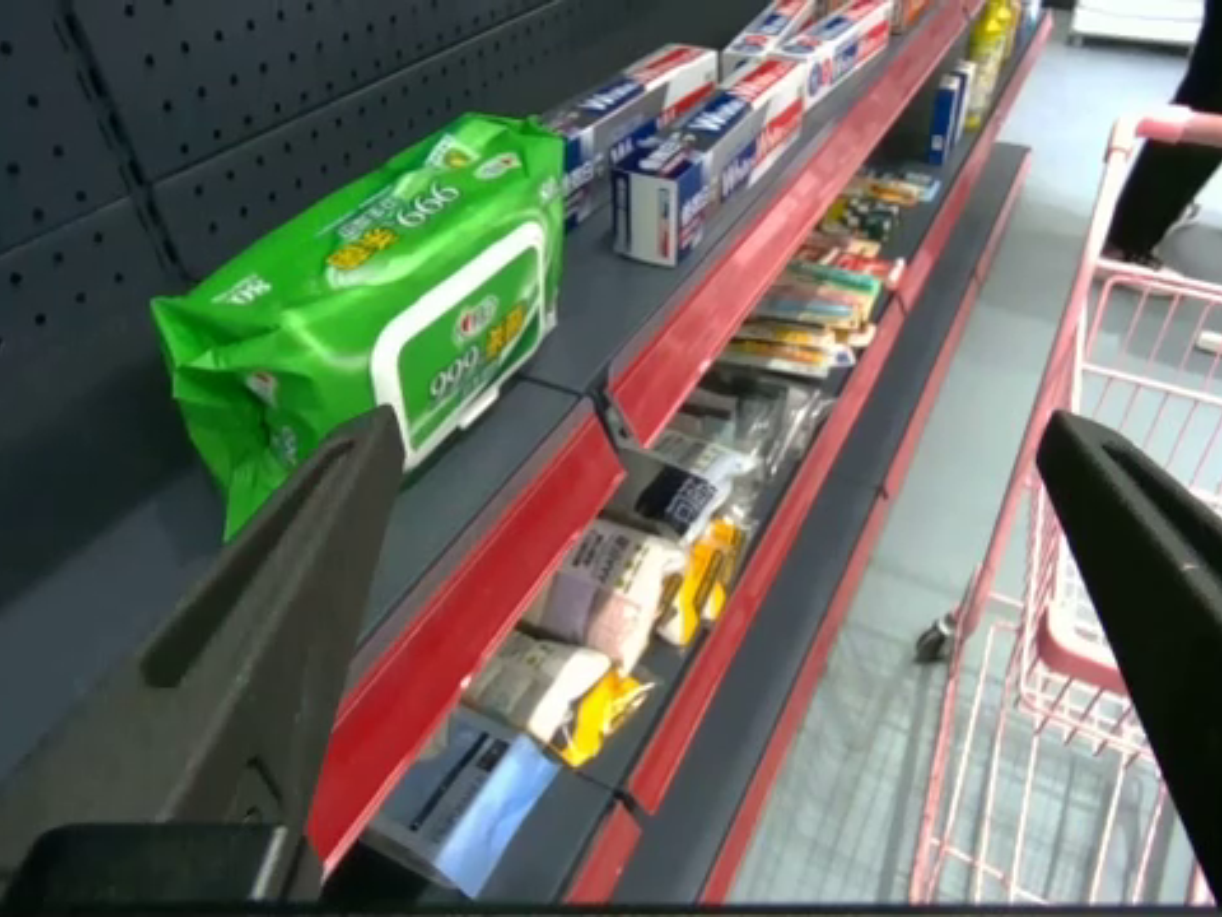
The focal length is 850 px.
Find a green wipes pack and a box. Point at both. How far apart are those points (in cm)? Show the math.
Green wipes pack: pixel (385, 306), depth: about 31.7 cm
Box: pixel (691, 166), depth: about 48.9 cm
Difference across the image: about 16.6 cm
Depth difference = 48.9 - 31.7 = 17.2 cm
Straight-line distance = sqrt(difference across the image^2 + depth difference^2) = sqrt(16.6^2 + 17.2^2) = 23.9 cm
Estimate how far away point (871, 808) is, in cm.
119.8
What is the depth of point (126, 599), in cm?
34.3
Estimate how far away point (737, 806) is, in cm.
108.2
